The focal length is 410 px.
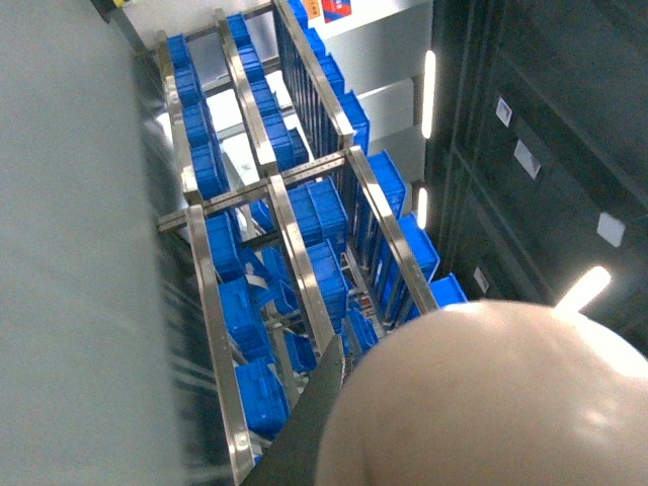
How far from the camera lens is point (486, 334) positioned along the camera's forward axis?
81mm

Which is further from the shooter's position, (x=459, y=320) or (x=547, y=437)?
(x=459, y=320)

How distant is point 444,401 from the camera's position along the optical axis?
2.86 inches

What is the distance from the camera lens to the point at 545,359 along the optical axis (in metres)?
0.074

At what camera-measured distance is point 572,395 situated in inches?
2.67

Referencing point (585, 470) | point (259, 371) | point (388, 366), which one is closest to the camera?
point (585, 470)

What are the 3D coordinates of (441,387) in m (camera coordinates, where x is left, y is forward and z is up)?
(-0.020, 0.075, -0.025)

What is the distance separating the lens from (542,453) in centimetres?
6.2

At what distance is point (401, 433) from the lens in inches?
2.82

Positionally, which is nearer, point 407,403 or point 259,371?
point 407,403

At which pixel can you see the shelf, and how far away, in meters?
(295, 244), 2.303 meters

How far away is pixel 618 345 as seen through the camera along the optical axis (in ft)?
0.256

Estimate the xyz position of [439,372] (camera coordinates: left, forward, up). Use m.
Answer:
(-0.020, 0.078, -0.023)

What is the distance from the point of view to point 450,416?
0.230 ft
